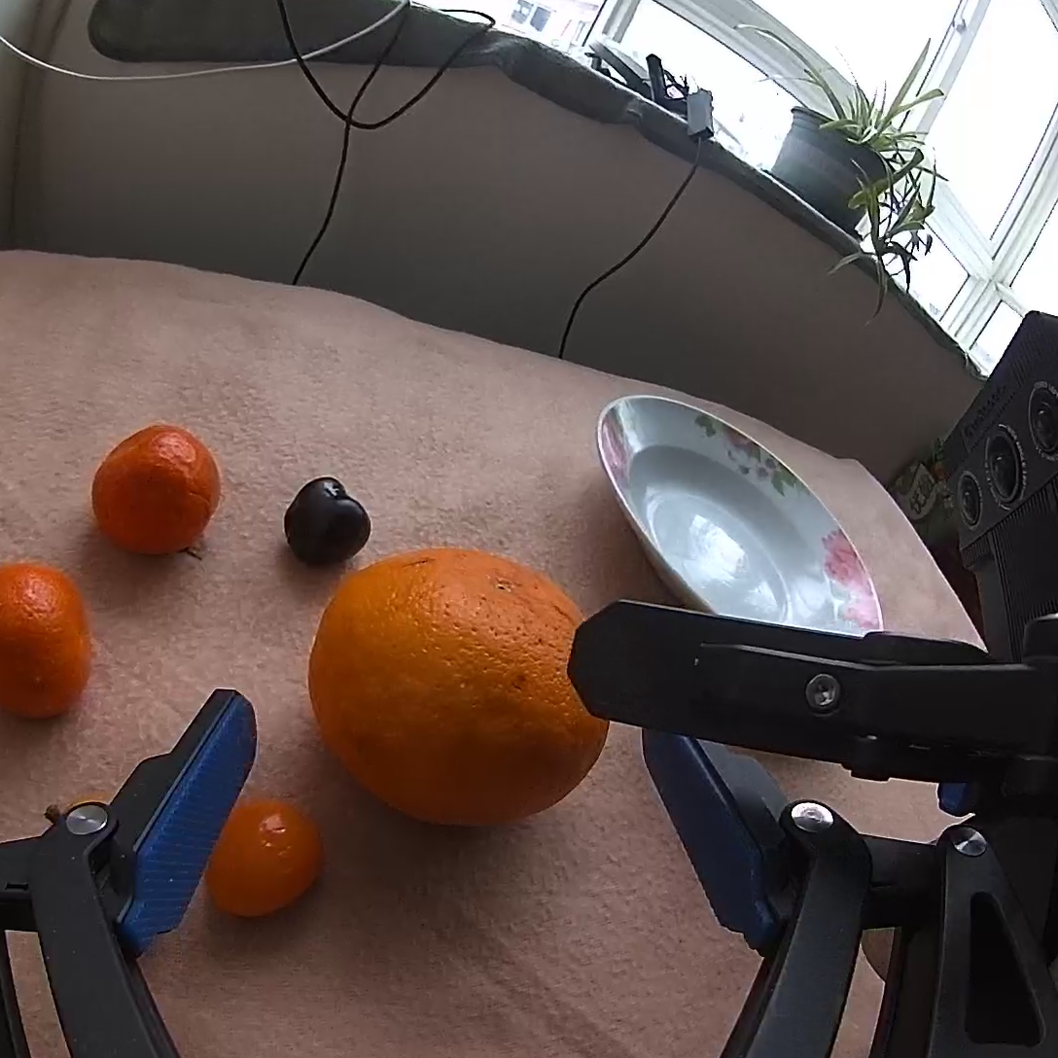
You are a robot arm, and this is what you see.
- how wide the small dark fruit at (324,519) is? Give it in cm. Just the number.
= 2.5
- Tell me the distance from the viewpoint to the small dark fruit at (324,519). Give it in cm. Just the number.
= 17.9
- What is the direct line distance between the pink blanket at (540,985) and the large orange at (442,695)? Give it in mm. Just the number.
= 83
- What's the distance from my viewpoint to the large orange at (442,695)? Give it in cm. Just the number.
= 10.9
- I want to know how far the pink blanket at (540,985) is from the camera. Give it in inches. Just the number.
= 4.5
